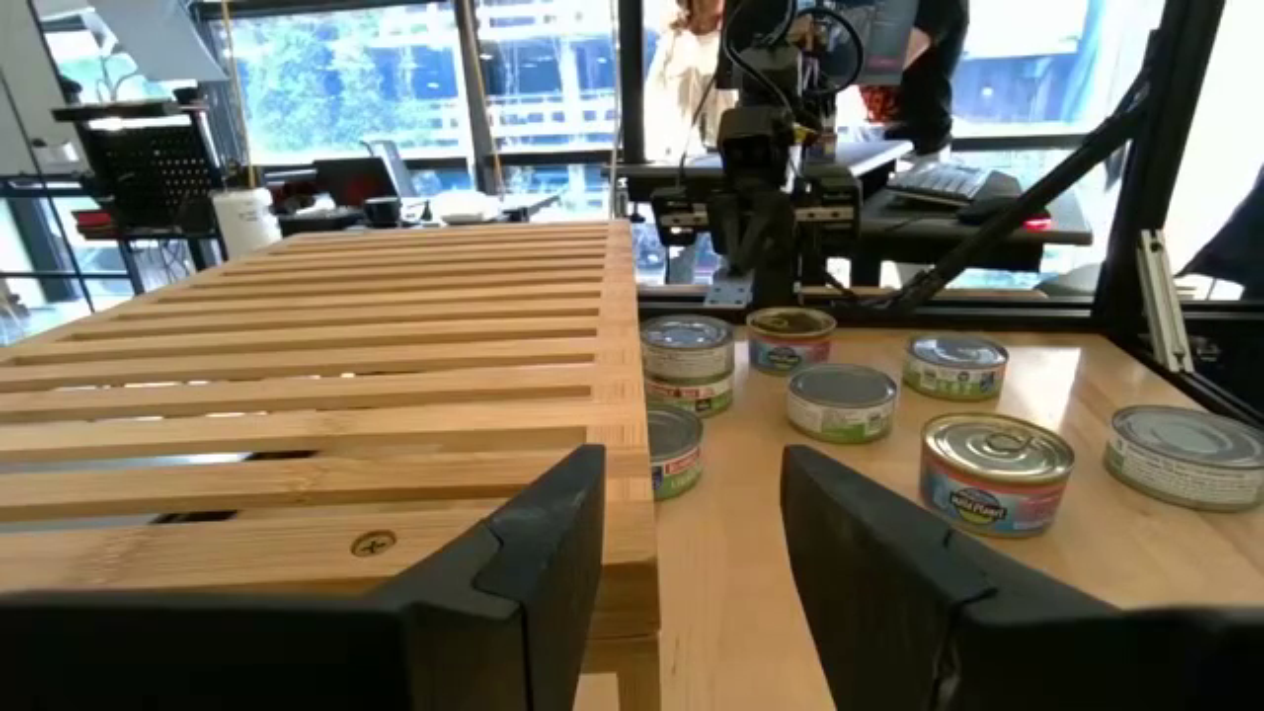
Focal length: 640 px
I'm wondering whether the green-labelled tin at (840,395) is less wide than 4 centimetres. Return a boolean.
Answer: false
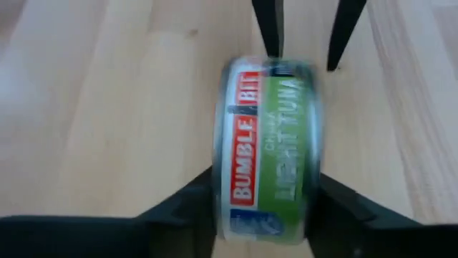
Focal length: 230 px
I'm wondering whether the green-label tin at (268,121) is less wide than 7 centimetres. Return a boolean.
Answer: true
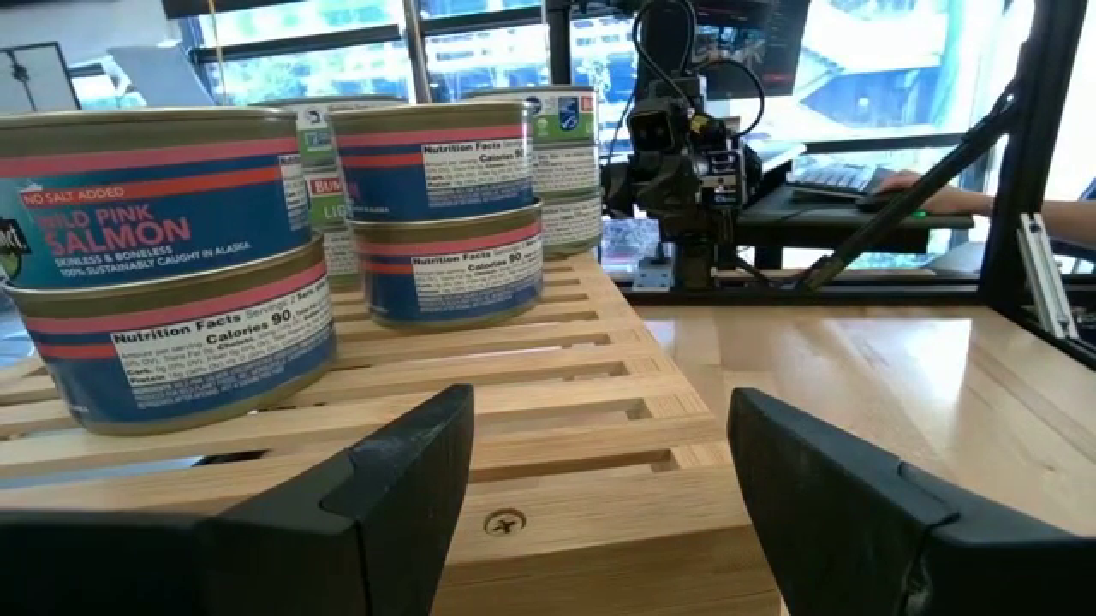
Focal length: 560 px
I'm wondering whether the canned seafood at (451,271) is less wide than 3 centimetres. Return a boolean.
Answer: false
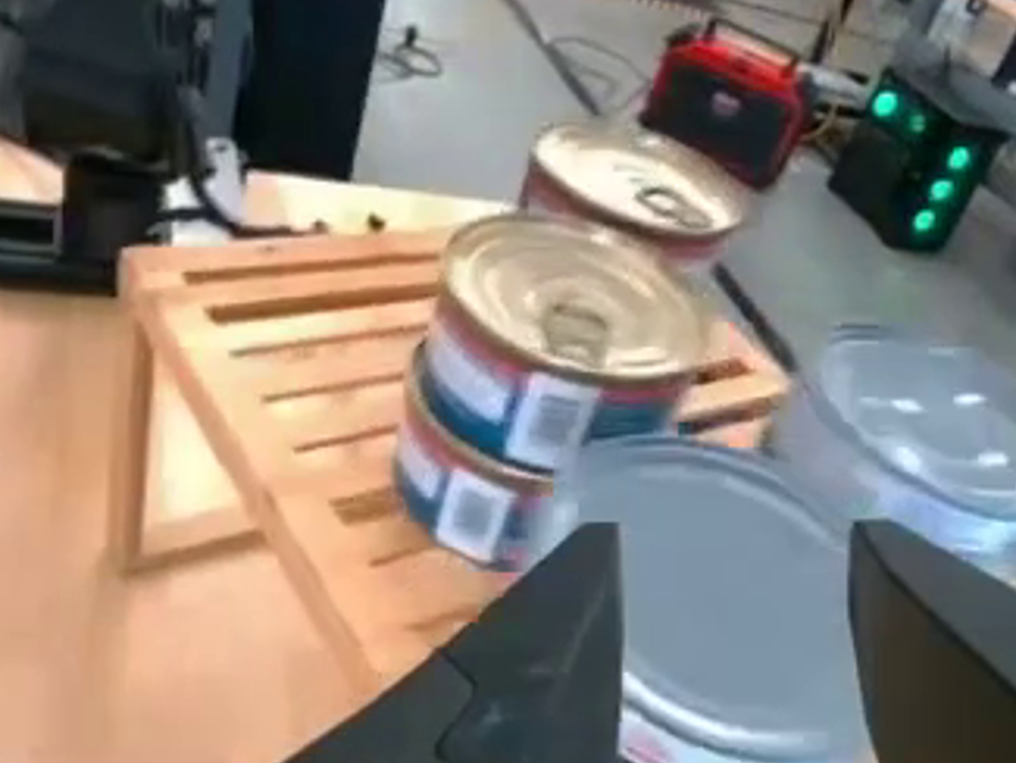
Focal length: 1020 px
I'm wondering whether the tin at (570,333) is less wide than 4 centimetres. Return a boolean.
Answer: false
